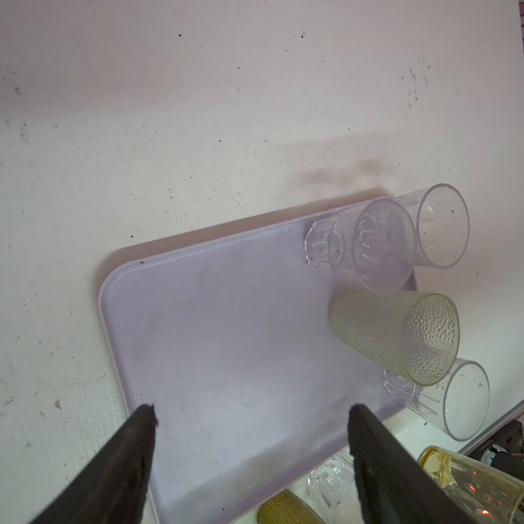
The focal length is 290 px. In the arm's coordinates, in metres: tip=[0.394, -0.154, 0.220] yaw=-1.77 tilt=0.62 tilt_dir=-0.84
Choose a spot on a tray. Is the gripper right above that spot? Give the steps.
Tray: at (193, 326)
Where the gripper would land: (164, 319)
Offset right in the picture ≈ 0.027 m
Offset up in the picture ≈ -0.009 m
Picture right, in the arm's axes = (cos(yaw), sin(yaw)) = (cos(-1.77), sin(-1.77)) = (-0.198, -0.980)
Picture up, in the arm's axes = (-sin(yaw), cos(yaw)) = (0.980, -0.198)
Move = offset right * picture right + offset up * picture up = 0.027 * (-0.198, -0.980) + (-0.009) * (0.980, -0.198) = (-0.014, -0.025) m
New position = tip + move = (0.394, -0.154) + (-0.014, -0.025) = (0.380, -0.179) m
Distance to move = sqrt((-0.014)^2 + (-0.025)^2) = 0.029 m
Lined up (within 0.02 m)? 0.029 >= 0.02, so no
